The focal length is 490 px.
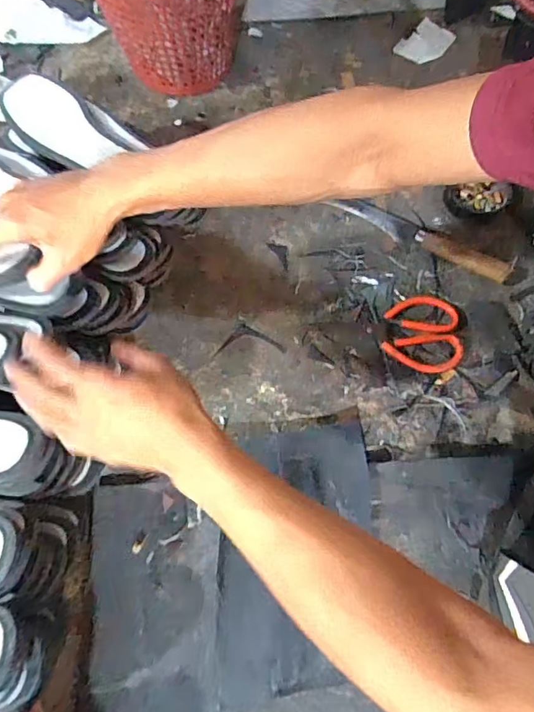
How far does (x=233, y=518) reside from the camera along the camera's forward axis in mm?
343

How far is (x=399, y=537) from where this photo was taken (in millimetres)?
560

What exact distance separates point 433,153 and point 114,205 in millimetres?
262

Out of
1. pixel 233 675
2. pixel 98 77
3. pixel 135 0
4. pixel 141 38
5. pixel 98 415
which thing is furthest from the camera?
pixel 98 77

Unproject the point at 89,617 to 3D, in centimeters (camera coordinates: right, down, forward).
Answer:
(-17.9, 26.8, 56.2)

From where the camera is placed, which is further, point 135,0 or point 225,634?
point 135,0

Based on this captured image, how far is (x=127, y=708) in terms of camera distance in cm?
52.0

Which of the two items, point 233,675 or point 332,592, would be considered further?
point 233,675

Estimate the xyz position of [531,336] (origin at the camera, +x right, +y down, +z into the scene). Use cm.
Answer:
(36.6, -2.9, 63.5)

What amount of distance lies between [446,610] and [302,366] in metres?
0.393

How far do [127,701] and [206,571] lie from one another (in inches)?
5.05

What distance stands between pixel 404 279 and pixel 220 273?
0.866 ft

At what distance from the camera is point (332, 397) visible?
2.064 ft

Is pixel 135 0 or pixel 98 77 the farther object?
pixel 98 77

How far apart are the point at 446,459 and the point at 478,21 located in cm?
84.5

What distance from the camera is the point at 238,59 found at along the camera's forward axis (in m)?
0.819

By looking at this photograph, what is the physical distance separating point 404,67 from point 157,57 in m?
0.448

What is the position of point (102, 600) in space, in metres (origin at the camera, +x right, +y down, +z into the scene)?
(-0.168, 0.254, 0.565)

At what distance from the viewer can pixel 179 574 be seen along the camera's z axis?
55.9 centimetres

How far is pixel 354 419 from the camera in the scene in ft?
2.032

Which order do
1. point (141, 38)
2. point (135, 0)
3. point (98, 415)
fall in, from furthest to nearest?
1. point (141, 38)
2. point (135, 0)
3. point (98, 415)

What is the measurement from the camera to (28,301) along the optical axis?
1.716 feet

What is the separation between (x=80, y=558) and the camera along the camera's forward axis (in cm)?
56.6
